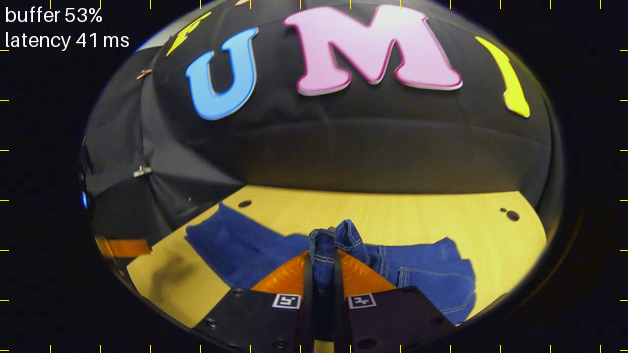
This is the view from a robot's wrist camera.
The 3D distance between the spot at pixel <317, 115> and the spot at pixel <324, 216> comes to 293 millimetres.
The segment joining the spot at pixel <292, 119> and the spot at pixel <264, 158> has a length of 188 millimetres.
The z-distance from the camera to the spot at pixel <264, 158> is 526 millimetres.
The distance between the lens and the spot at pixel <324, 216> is 411 millimetres.
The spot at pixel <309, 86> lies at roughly 336 millimetres from the camera.
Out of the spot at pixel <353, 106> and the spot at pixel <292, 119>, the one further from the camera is the spot at pixel <292, 119>.
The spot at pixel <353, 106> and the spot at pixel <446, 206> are 380 millimetres apart.
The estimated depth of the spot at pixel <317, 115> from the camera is 379 millimetres.
